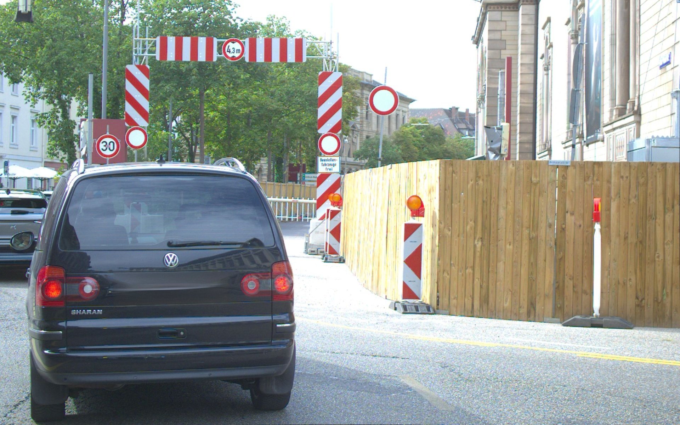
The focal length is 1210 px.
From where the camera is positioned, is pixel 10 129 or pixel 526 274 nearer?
pixel 526 274

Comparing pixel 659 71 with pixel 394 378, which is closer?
pixel 394 378

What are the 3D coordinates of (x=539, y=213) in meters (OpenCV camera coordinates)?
(2.52, 0.06, 15.15)

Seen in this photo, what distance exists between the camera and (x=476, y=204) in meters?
15.6

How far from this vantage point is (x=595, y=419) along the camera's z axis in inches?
333

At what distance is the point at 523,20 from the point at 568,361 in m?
39.9

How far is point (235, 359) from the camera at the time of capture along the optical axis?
7.37 meters

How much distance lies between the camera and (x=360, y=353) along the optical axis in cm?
1153

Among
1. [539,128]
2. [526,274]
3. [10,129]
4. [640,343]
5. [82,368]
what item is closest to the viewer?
[82,368]

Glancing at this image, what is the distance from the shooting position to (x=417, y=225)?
16.0 metres

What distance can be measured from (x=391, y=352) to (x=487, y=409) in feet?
9.94

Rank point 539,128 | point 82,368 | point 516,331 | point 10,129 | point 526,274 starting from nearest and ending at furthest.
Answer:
point 82,368, point 516,331, point 526,274, point 539,128, point 10,129

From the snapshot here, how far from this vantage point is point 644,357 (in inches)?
459

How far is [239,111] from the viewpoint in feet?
183

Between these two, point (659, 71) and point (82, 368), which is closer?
point (82, 368)

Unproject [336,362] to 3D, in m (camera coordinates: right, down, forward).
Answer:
(-0.01, 1.38, 10.98)

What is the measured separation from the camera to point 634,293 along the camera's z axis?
1472 centimetres

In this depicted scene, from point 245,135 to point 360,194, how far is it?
95.9ft

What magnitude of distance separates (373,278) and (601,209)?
663 cm

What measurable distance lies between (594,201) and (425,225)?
7.59 ft

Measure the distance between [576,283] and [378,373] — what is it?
5300mm

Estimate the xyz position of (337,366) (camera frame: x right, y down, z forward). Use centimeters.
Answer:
(0, 139, 1073)

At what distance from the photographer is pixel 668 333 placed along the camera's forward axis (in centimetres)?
1418
